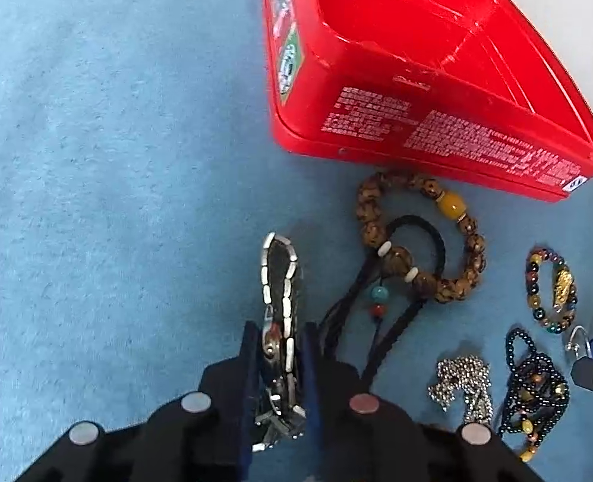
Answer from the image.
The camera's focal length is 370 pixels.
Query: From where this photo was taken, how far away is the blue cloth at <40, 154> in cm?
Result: Approx. 10.1 cm
